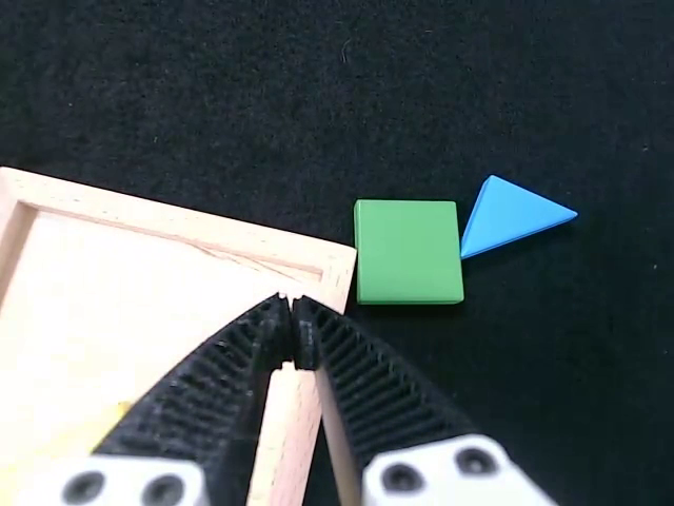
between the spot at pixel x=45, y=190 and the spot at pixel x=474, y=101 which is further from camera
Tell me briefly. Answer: the spot at pixel x=474, y=101
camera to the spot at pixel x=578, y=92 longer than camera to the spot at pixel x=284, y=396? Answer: Yes
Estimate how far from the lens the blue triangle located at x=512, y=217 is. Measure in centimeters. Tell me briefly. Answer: Around 17.0 cm.
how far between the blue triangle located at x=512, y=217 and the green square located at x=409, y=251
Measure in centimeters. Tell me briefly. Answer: Close to 4.0 cm.
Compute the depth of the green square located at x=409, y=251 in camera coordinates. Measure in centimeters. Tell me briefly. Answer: The camera is 16.3 cm from the green square located at x=409, y=251.
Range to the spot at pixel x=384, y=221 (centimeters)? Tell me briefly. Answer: Depth: 16.5 cm.
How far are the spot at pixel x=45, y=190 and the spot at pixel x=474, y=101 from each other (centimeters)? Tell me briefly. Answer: It comes to 16.0 cm.
